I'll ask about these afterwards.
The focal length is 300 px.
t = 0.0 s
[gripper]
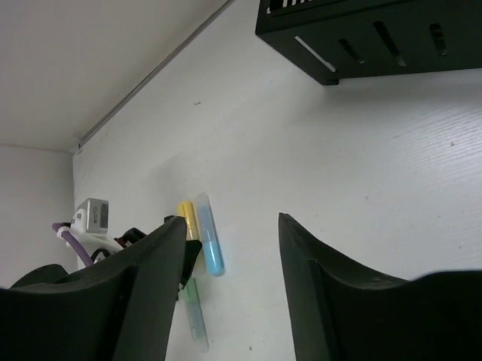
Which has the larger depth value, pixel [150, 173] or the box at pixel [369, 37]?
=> pixel [150, 173]
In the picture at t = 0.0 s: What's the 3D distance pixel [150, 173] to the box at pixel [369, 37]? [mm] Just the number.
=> 442
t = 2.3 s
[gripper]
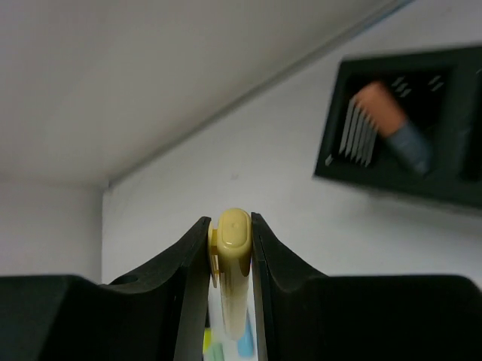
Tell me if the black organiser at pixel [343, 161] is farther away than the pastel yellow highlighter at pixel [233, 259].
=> yep
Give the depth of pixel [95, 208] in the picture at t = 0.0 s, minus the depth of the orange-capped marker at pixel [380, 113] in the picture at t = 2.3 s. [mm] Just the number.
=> 105
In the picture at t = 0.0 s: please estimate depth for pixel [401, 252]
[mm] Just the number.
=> 275
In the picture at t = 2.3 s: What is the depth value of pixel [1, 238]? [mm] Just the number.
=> 713
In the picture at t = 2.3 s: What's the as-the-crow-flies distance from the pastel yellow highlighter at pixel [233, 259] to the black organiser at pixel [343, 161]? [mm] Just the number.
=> 171
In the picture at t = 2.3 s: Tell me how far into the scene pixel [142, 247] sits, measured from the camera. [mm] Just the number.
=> 674
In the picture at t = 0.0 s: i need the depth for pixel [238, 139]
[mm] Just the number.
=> 421
